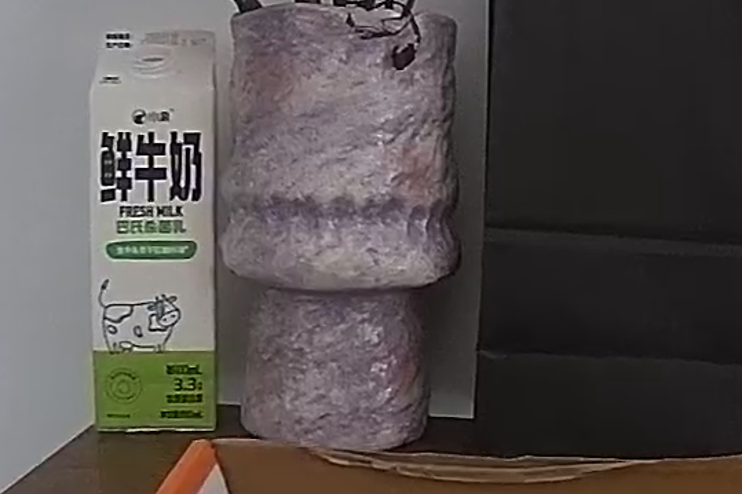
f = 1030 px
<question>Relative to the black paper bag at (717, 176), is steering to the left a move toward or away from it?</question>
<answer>away from</answer>
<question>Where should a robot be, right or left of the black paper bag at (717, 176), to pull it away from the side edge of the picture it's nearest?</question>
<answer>left</answer>
